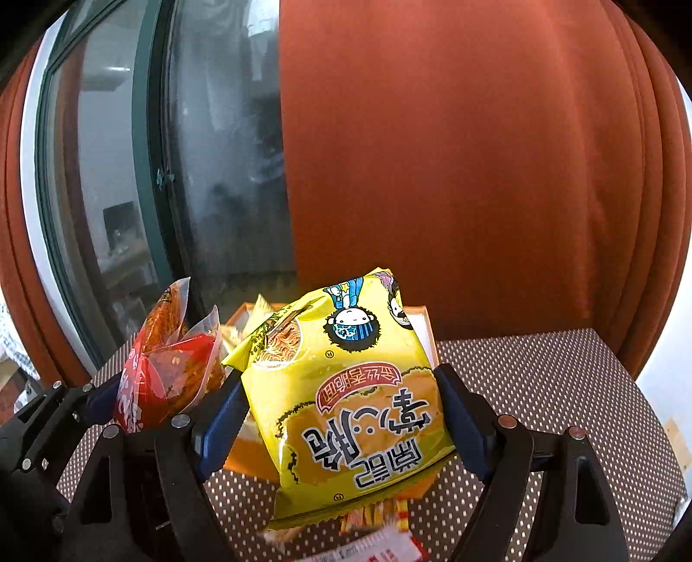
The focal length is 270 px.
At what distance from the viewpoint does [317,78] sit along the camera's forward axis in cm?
27.5

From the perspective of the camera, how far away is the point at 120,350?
48.2 centimetres

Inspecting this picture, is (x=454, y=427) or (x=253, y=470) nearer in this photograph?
(x=454, y=427)

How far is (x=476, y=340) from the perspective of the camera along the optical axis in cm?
46.3

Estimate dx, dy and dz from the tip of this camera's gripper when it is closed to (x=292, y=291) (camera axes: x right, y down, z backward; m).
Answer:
(-0.142, -0.052, -0.569)

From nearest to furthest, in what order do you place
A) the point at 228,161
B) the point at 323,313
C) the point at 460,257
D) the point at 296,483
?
the point at 296,483 → the point at 323,313 → the point at 460,257 → the point at 228,161

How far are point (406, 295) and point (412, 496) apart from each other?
0.318 m

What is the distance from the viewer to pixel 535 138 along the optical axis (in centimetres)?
28.4

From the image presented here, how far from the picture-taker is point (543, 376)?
13.98 inches

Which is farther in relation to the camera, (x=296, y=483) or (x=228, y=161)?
(x=228, y=161)

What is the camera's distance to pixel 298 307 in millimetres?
106

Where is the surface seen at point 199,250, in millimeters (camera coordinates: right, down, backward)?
(-404, -128, -656)

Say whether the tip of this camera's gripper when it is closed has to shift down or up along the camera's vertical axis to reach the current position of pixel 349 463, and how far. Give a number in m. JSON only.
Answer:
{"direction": "down", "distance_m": 0.018}

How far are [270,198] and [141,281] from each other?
66.1 cm

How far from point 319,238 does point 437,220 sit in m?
0.184

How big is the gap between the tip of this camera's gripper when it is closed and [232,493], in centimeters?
26.0

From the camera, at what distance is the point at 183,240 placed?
0.632m

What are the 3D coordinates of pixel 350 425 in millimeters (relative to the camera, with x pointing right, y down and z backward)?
(2, 43, -82)

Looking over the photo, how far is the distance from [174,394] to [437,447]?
10.5cm

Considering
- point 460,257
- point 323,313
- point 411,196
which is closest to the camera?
point 323,313

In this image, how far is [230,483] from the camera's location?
9.65 inches

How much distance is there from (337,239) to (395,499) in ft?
1.183

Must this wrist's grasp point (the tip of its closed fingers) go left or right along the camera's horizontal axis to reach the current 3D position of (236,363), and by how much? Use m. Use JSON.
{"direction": "left", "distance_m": 0.044}

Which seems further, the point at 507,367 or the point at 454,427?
the point at 507,367

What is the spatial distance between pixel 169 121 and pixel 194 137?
0.107 m

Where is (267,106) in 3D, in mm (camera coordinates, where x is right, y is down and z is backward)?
(-173, -423, -467)

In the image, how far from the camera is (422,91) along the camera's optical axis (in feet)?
0.911
